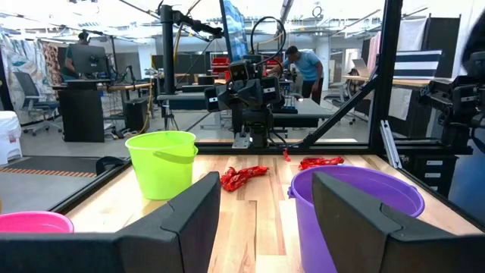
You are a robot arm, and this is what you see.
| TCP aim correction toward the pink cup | 23.3 centimeters to the left, 11.2 centimeters down |
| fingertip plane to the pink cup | 10.9 centimeters |
